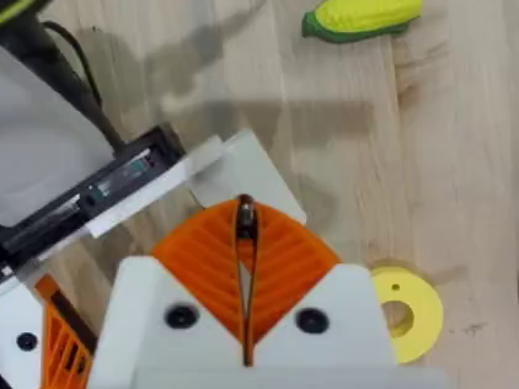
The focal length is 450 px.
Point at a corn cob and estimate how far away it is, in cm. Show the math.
Pixel: (363, 12)
Endpoints: (301, 24), (422, 4)
Apparent span = sqrt((422 - 301)^2 + (24 - 4)^2) = 123 px
Actual span: about 9.0 cm
Distance from the camera = focal length * actual span / apparent span = 450 * 9.0 / 123 = 32.9 cm
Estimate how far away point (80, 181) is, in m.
0.19
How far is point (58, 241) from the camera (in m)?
0.21
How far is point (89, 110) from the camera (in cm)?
21.2
